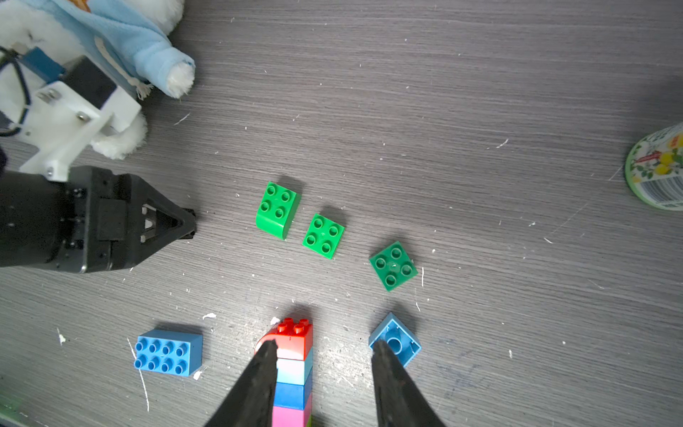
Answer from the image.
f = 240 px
Before approaching the blue brick at 169,352, the arm must first move 16.4 centimeters to the left and 13.7 centimeters down.
In camera coordinates, the curved green brick at 278,205 has a depth of 23.7 centimeters.
Horizontally, the curved green brick at 278,205 is offset from the gripper to the left.
The left/right gap between the gripper fingers and the green square brick at 392,264 measures 5.5 centimeters to the right.
